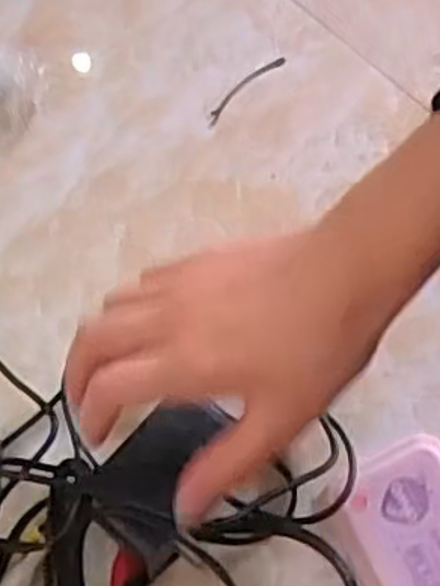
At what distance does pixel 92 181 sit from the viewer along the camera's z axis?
467 millimetres

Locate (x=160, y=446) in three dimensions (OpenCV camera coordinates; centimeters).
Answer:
(-2.6, 6.6, 38.3)

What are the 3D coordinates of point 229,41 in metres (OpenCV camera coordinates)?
(0.006, -0.148, 0.488)

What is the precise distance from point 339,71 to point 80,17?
0.159 metres

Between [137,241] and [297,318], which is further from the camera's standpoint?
[137,241]

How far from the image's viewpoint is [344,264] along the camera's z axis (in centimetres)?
30.0

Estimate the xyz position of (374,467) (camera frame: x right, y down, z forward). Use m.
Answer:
(0.072, 0.080, 0.406)

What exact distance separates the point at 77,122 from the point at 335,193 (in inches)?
5.95

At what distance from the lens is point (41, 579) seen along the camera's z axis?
40.1 centimetres

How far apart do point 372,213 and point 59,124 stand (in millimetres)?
234

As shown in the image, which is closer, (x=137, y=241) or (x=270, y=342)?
(x=270, y=342)

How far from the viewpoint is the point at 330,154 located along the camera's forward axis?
1.548 feet

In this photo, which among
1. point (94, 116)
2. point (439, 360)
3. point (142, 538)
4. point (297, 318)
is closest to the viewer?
point (297, 318)

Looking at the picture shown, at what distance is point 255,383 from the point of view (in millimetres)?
311

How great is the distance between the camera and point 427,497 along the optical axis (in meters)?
0.404

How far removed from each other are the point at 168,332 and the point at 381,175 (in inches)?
3.95

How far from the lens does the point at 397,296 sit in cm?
30.7

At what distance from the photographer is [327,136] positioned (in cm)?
47.5

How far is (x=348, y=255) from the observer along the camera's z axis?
0.300 meters

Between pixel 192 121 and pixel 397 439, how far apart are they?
0.205 metres

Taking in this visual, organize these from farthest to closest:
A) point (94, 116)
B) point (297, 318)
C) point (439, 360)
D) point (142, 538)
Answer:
point (94, 116)
point (439, 360)
point (142, 538)
point (297, 318)

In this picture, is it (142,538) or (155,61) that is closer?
(142,538)

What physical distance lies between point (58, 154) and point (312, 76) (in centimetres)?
15.3
